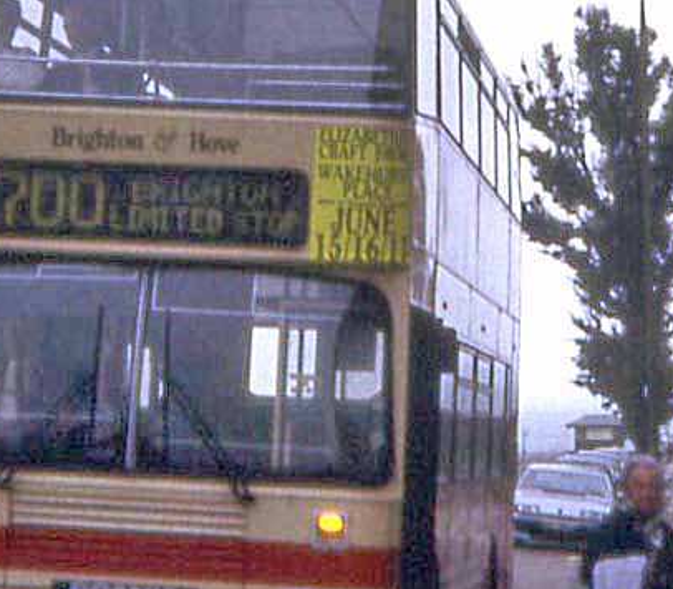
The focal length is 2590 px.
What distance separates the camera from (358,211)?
41.2 feet

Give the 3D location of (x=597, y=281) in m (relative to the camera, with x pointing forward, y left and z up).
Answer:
(74.59, -7.49, 0.38)

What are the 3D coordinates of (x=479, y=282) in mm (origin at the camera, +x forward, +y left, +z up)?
(16952, -936, 76)

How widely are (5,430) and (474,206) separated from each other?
4.99m

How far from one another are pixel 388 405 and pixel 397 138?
52.1 inches

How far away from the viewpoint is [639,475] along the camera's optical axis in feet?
39.7

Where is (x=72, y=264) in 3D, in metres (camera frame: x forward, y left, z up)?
(12.59, 1.29, 0.15)

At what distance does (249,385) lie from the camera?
1233cm

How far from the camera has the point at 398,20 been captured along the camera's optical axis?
12.9m

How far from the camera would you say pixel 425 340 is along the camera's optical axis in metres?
13.3

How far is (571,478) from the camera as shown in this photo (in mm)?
45948

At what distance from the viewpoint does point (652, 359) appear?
158 ft

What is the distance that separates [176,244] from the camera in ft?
41.2

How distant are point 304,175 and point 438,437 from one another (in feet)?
7.91

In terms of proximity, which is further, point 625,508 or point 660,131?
point 660,131

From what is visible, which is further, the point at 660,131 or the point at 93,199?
the point at 660,131

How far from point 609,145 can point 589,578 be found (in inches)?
2539

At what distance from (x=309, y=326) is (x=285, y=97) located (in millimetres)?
1165

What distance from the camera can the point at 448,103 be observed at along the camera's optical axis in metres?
14.8

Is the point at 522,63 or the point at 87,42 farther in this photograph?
the point at 522,63

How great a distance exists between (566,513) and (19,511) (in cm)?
3232
